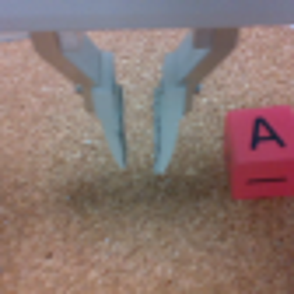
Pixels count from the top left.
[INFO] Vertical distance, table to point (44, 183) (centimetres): 0.0
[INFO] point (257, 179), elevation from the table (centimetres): 1.8
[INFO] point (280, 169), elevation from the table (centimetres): 2.6
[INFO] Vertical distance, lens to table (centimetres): 17.9
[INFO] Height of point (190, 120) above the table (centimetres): 0.0
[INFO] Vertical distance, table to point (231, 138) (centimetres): 3.3
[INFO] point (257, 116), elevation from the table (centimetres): 3.4
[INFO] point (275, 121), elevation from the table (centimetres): 3.5
